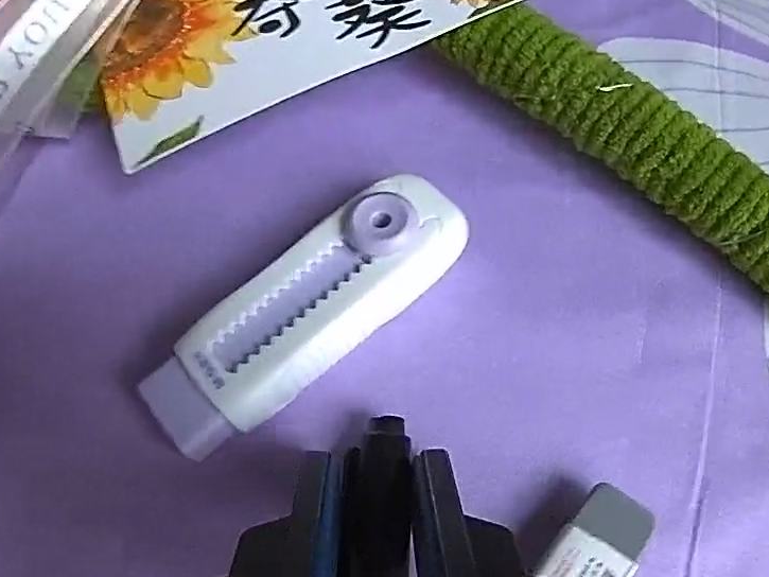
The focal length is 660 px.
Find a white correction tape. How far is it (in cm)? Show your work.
Location: (304, 319)
Endpoints: (163, 427), (445, 196)
Apparent span = √((445 − 163)² + (427 − 196)²) = 365 px
Actual span ≈ 7.6 cm
Depth = focal length × actual span ÷ apparent span = 660 × 7.6 ÷ 365 = 13.7 cm
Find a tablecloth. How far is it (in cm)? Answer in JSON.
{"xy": [695, 425], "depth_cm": 12.4}
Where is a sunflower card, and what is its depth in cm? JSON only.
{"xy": [304, 1], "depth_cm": 15.1}
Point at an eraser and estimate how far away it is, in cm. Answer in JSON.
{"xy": [589, 553], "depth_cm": 10.8}
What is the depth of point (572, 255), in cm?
14.4
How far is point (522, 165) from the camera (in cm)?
15.6
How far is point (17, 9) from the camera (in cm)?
13.3
